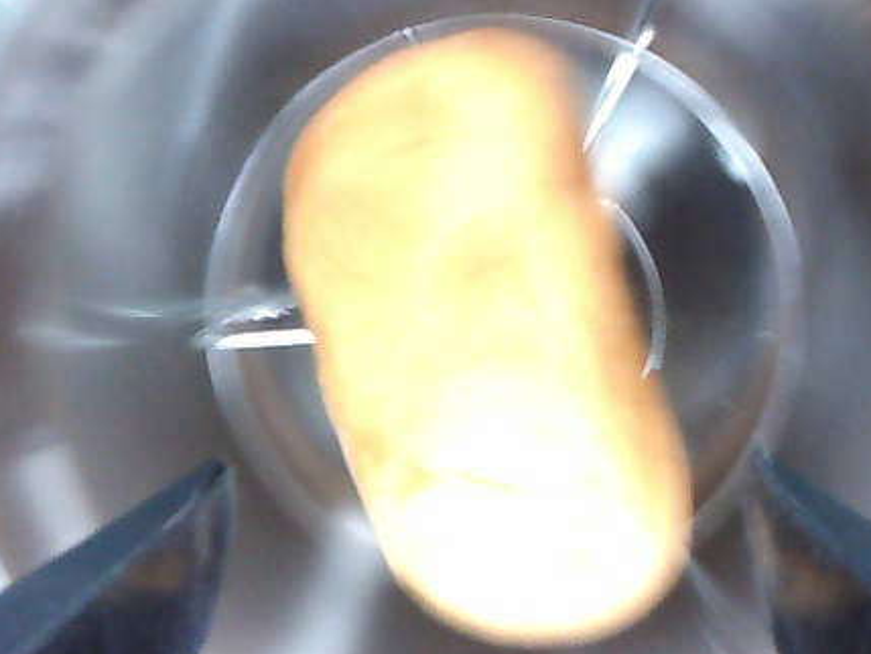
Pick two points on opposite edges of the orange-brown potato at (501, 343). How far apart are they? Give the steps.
Physical span ≈ 4.7 cm
Edges: (323, 399), (633, 303)
Apparent span = √((633 − 323)² + (399 − 303)²) = 325 px
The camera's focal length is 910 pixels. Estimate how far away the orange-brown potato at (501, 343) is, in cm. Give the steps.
Depth = focal length × physical span ÷ apparent span = 910 × 4.7 ÷ 325 = 13.2 cm
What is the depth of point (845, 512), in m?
0.104
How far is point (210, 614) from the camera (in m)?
0.112
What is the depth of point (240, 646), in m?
0.168
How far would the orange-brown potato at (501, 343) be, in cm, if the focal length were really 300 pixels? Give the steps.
Depth = focal length × physical span ÷ apparent span = 300 × 4.7 ÷ 325 = 4.3 cm
